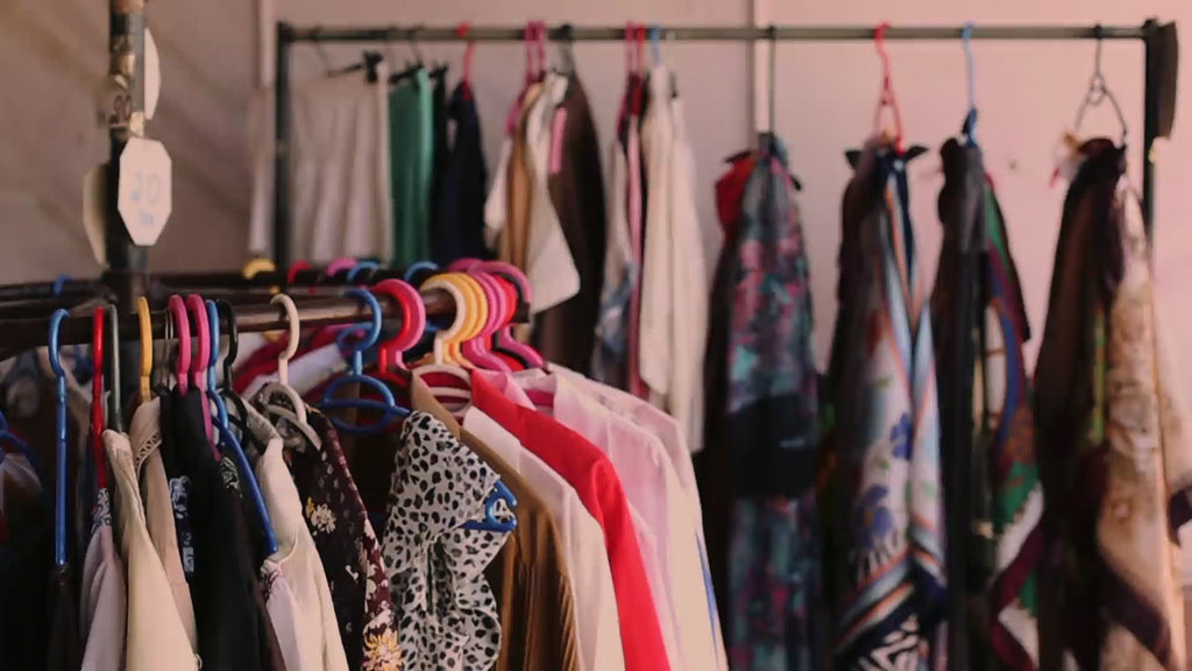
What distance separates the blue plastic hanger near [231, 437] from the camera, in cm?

162.4

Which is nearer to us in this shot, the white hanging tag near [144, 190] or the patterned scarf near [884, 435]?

white hanging tag

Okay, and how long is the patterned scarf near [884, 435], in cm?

85.3

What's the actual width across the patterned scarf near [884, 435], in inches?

6.6

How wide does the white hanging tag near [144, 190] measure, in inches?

2.2

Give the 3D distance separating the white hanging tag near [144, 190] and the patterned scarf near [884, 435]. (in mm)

1299

